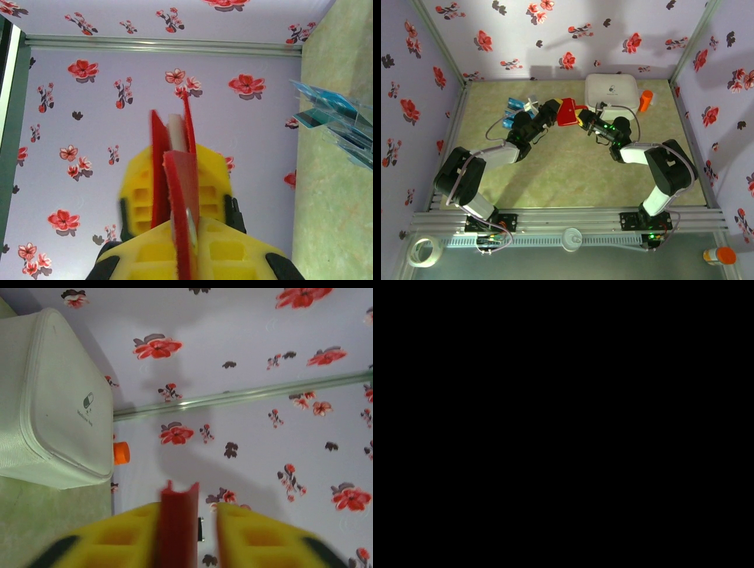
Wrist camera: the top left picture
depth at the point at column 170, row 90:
77 centimetres
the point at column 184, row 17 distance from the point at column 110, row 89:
35 centimetres
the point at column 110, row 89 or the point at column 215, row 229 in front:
The point at column 215, row 229
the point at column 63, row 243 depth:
76 centimetres
